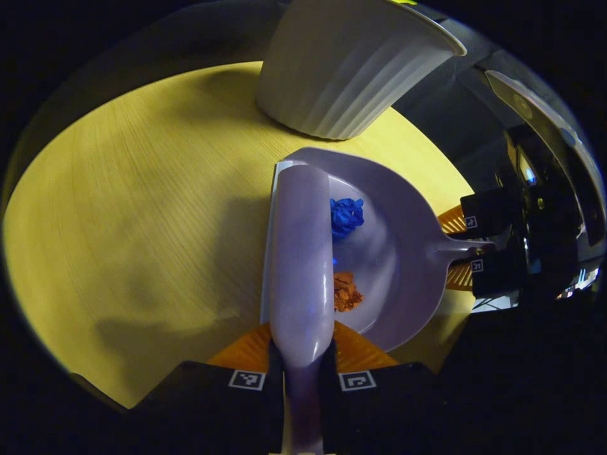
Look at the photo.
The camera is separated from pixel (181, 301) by one hundred thirty-two millimetres.
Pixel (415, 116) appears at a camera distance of five hundred fifty-three millimetres.
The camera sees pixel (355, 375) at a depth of sixty-two millimetres.
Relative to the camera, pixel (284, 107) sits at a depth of one hundred ninety-eight millimetres.
